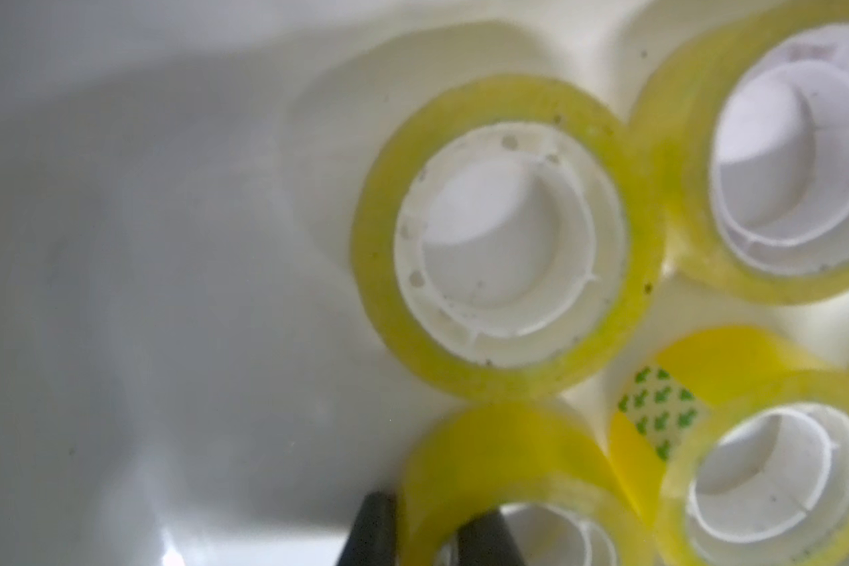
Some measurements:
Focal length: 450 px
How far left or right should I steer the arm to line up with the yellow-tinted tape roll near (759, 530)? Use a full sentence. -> For the fingers to line up with the yellow-tinted tape roll near (759, 530), the hand should shift 67 millimetres to the right.
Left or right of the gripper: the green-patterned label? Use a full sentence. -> To center on the green-patterned label, the arm must translate right.
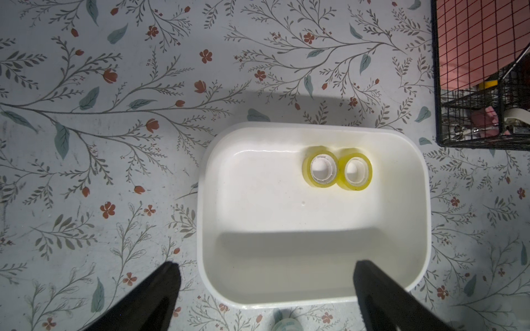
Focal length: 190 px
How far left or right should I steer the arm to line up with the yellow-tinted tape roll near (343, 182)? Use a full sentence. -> For the fingers to line up with the yellow-tinted tape roll near (343, 182), the hand should shift 103 millimetres to the right.
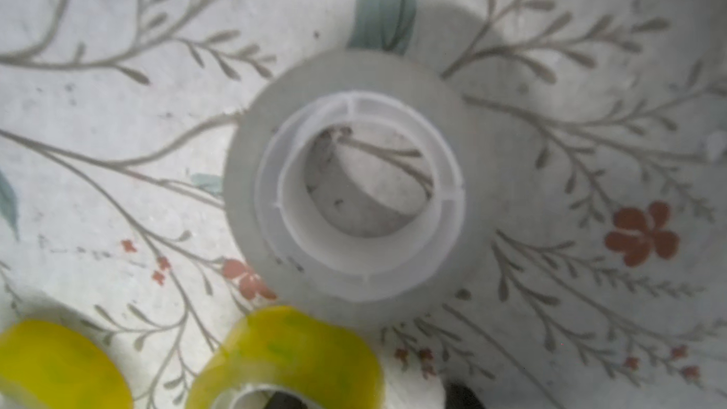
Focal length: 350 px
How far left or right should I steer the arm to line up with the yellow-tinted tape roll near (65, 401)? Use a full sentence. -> For the fingers to line up with the yellow-tinted tape roll near (65, 401), the hand should shift 88 millimetres to the left.
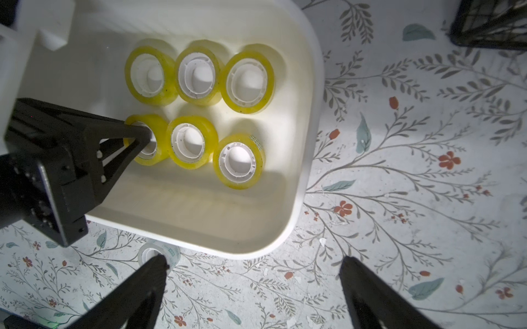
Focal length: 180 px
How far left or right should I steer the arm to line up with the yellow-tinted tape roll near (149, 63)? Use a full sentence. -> For the fingers to line up with the yellow-tinted tape roll near (149, 63), the hand should shift 107 millimetres to the left.
